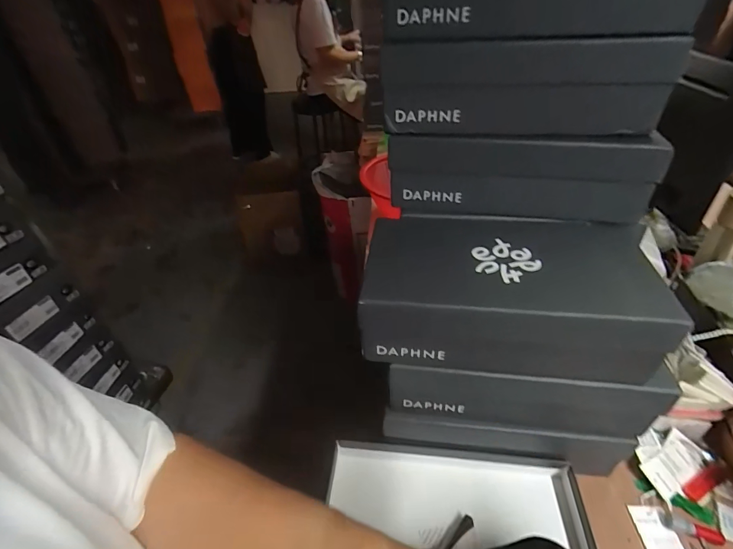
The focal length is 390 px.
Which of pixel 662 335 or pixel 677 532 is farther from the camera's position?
pixel 677 532

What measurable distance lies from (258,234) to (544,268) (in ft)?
5.524

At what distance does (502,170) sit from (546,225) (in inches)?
3.61

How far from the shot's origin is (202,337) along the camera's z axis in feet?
6.230

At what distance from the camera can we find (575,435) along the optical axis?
18.11 inches

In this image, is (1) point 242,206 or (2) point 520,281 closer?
(2) point 520,281

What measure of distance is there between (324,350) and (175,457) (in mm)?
1490

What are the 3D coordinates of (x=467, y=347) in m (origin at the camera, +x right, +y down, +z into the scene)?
(0.105, 0.075, 0.398)

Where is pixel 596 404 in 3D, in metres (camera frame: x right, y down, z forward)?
(0.251, 0.142, 0.421)

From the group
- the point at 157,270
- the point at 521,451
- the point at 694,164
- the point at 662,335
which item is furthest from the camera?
the point at 157,270

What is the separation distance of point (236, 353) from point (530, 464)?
5.253 ft

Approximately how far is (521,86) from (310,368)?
1585 millimetres

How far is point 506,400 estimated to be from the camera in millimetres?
441

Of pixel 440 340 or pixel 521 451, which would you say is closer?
pixel 440 340

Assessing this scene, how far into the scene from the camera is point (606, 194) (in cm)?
44.8

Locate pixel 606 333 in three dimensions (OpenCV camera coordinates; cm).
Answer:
(22.3, 5.5, 35.7)

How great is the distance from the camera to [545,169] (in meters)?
0.443

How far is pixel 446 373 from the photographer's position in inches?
16.81

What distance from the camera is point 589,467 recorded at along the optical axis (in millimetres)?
496

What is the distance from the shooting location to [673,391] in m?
0.395

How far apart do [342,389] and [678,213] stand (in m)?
1.370

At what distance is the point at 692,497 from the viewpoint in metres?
0.472

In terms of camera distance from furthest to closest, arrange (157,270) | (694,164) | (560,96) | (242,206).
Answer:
(157,270) > (242,206) > (694,164) > (560,96)
